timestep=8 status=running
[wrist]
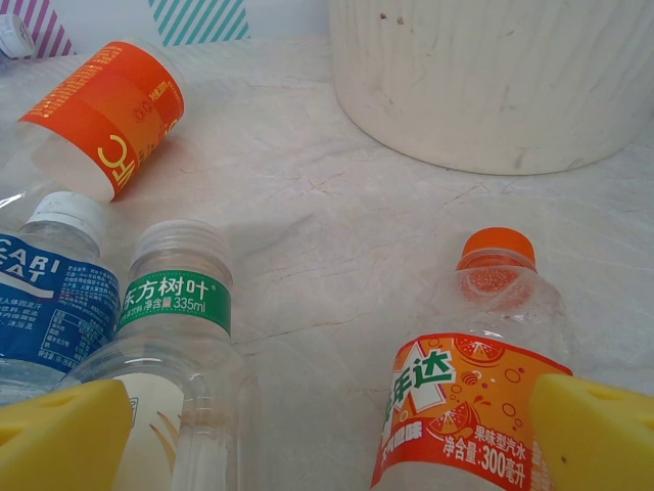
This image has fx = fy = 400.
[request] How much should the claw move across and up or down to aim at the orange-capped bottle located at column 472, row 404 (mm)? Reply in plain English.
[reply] Move 38 millimetres to the right and 11 millimetres down.
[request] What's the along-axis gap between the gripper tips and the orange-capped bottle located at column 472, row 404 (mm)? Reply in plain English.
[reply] I'd say 8 millimetres.
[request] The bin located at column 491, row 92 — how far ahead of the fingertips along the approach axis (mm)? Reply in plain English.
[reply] Around 145 millimetres to go.
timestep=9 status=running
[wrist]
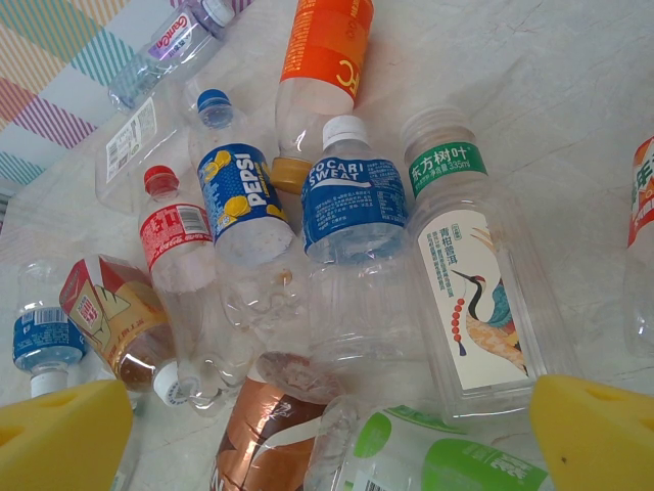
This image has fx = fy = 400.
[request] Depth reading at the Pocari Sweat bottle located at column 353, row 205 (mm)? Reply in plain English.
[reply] The camera is 220 millimetres from the Pocari Sweat bottle located at column 353, row 205.
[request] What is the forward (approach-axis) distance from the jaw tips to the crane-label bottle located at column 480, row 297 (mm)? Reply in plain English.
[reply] 74 millimetres along the approach axis.
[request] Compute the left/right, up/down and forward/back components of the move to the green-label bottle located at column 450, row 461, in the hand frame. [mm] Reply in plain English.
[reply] Travel 51 millimetres to the right, 78 millimetres down and 40 millimetres forward.
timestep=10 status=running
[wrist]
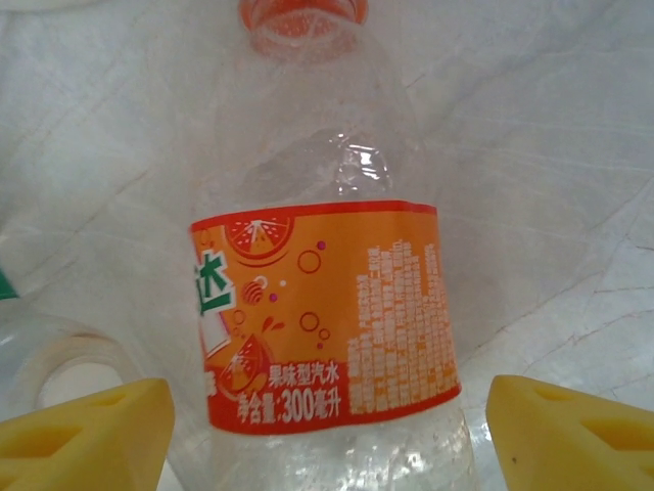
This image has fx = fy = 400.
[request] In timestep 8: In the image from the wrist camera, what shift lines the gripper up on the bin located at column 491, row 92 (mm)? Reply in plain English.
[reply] Shift it 82 millimetres to the right and 54 millimetres up.
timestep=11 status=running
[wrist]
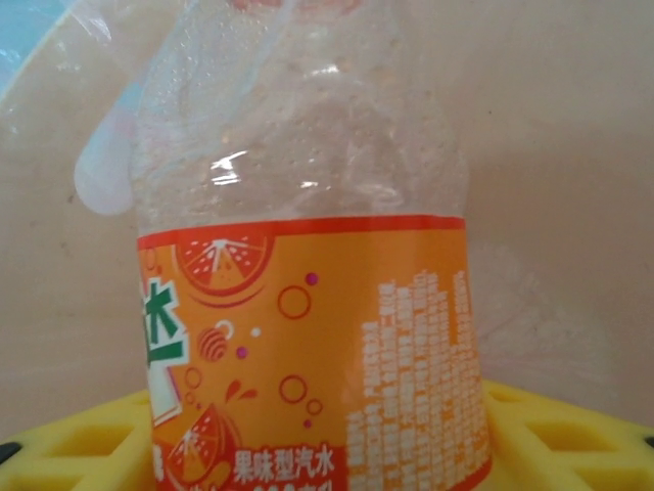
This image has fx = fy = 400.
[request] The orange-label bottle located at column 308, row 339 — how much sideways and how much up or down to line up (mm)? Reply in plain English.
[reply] Move 3 millimetres to the left and 34 millimetres up.
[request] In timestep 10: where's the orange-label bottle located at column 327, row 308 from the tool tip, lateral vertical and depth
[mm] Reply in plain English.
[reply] Shift 0 millimetres to the left, 30 millimetres up and 7 millimetres back.
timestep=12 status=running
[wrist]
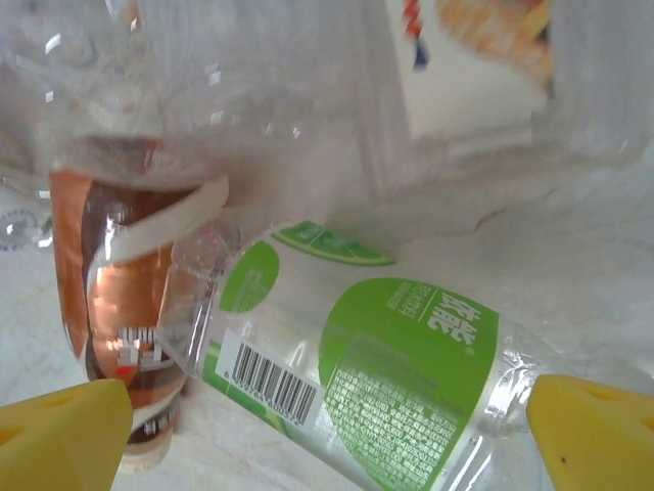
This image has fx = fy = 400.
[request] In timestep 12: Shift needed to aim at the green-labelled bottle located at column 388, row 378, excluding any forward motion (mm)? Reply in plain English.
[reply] Move 14 millimetres to the right and 5 millimetres up to align with the green-labelled bottle located at column 388, row 378.
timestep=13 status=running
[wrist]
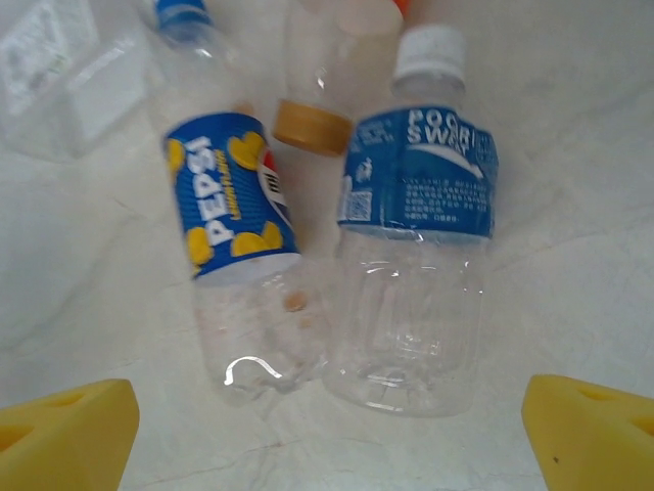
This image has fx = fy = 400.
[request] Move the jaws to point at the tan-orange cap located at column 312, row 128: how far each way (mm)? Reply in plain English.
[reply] Shift it 7 millimetres to the left and 38 millimetres up.
